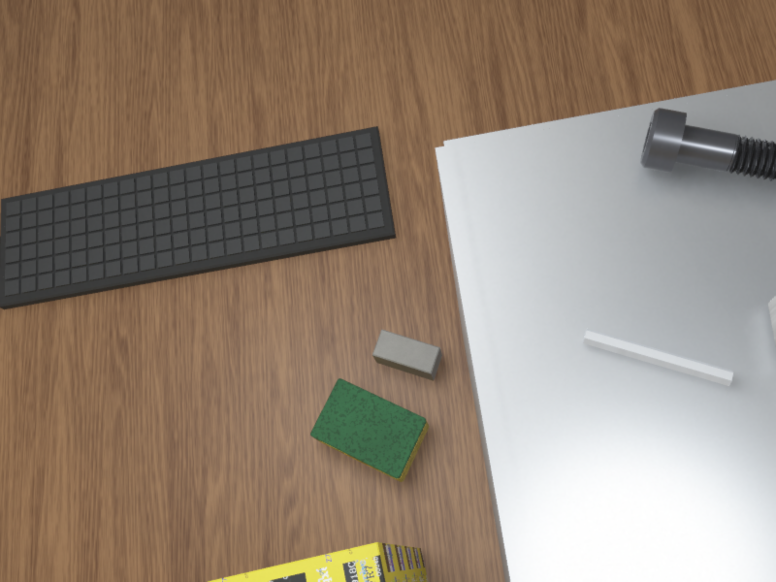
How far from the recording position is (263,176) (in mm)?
866

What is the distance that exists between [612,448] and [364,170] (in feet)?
1.740

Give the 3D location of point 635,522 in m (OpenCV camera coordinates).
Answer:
(0.114, 0.107, 0.369)

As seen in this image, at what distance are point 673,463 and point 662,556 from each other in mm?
42

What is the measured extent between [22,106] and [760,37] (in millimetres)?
844

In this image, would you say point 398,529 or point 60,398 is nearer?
point 398,529

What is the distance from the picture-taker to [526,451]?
1.264ft

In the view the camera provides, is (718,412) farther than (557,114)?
No

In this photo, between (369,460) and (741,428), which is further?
(369,460)

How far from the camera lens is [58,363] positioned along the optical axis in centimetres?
84.5

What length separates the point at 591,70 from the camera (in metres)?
0.875

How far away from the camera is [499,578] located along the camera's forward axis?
0.724 metres

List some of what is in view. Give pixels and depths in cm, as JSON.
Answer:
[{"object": "sponge", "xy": [371, 430], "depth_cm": 74.2}, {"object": "keyboard", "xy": [195, 218], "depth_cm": 86.0}]

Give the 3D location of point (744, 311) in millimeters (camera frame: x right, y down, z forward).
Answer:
(175, 10, 393)

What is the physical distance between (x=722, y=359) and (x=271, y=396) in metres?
0.507

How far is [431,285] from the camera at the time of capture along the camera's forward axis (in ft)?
2.690

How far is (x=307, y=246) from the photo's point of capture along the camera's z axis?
83.6 cm

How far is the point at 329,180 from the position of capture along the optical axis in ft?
2.801
